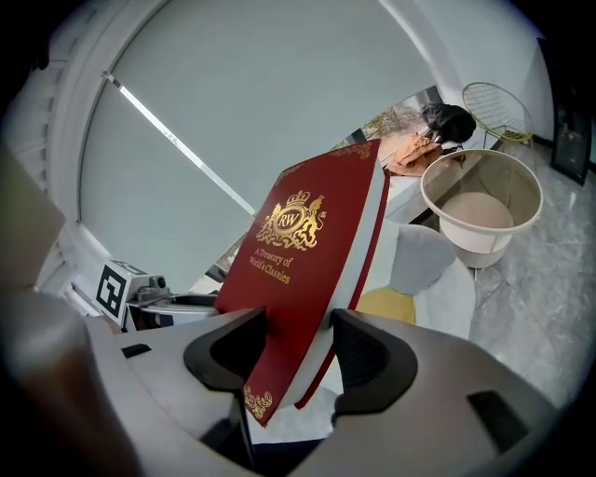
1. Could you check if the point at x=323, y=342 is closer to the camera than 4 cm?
No
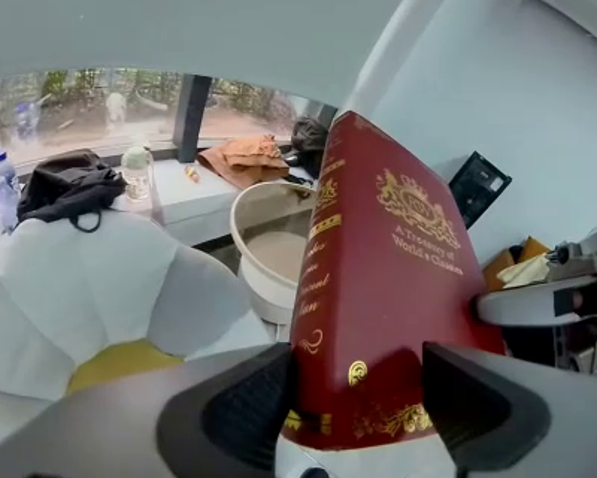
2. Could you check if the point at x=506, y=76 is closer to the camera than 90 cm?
No
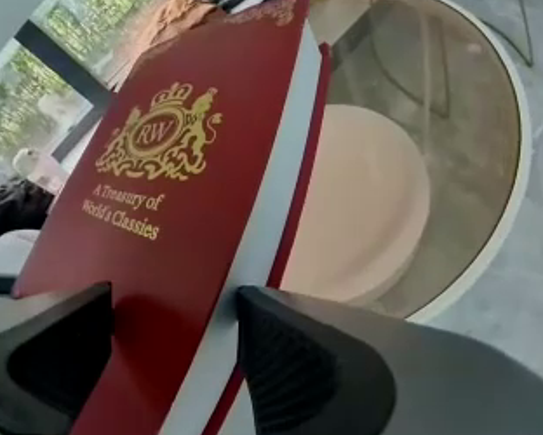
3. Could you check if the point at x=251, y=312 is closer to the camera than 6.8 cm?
No
